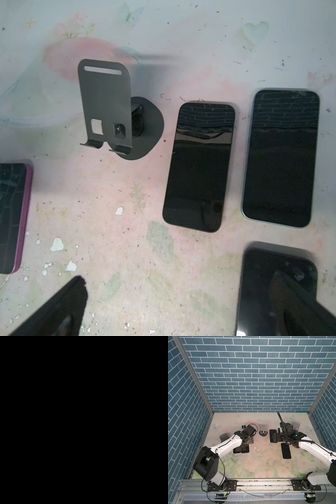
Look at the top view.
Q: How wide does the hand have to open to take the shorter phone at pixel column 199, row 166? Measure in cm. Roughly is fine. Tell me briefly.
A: About 7cm.
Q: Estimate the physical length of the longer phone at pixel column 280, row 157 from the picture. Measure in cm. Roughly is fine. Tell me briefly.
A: 15cm, roughly.
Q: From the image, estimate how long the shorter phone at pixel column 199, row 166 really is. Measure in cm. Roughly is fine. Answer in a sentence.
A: My estimate is 15cm.
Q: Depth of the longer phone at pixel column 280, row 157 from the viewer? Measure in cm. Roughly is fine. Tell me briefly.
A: Approximately 22cm.
